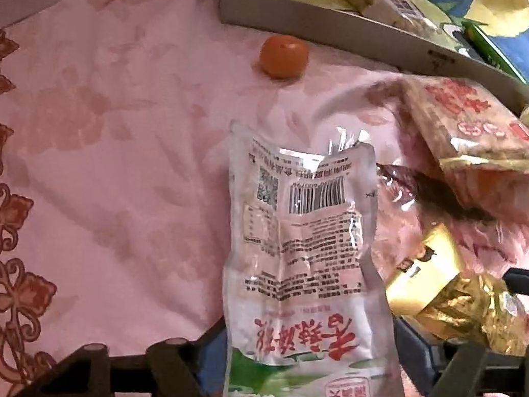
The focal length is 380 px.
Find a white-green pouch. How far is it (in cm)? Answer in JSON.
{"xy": [284, 361], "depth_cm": 14.6}
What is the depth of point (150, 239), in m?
0.17
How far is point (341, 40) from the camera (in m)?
0.27
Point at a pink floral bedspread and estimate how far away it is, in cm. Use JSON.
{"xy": [69, 197], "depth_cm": 16.0}
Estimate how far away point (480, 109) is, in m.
0.23
